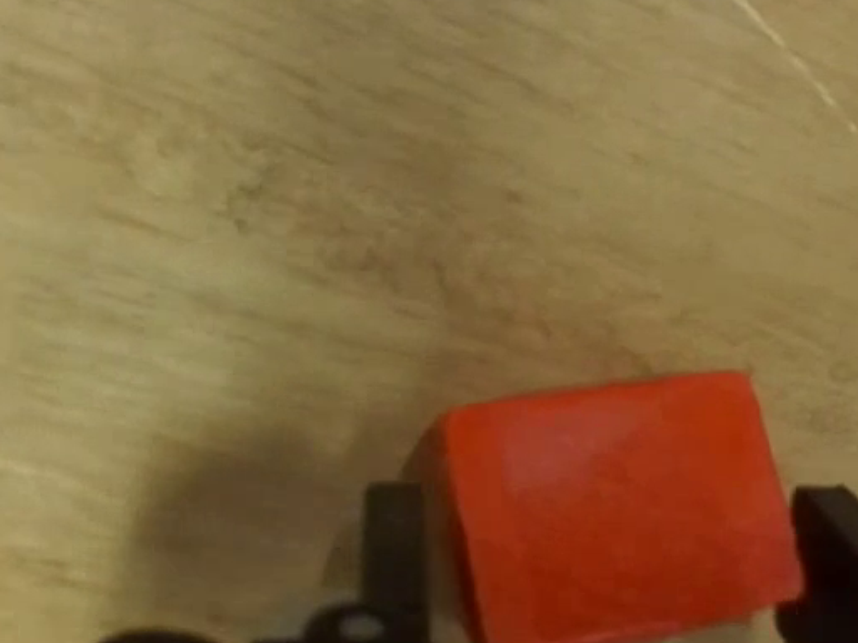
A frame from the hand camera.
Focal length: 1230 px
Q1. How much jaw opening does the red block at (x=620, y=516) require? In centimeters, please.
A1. 4.3 cm

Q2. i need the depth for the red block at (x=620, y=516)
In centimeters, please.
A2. 15.3 cm

